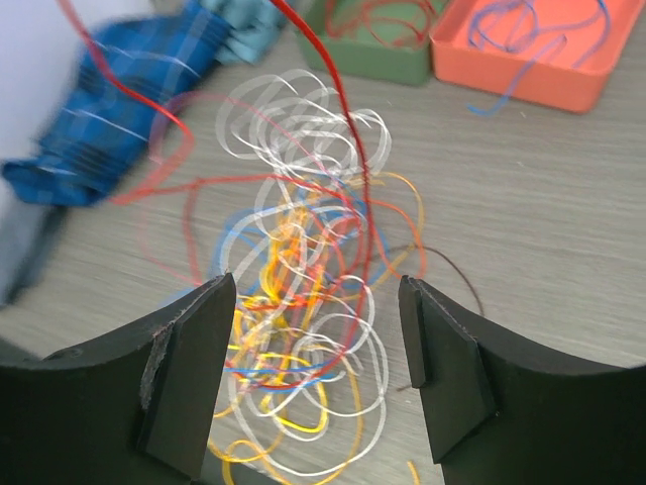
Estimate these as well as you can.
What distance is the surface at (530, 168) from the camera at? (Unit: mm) 408 mm
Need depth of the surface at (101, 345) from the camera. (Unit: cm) 8.2 cm
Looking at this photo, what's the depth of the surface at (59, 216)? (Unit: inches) 22.8 in
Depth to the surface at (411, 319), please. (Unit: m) 0.142 m
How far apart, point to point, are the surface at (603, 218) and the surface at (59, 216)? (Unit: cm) 68.8 cm
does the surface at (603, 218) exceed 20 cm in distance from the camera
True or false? True
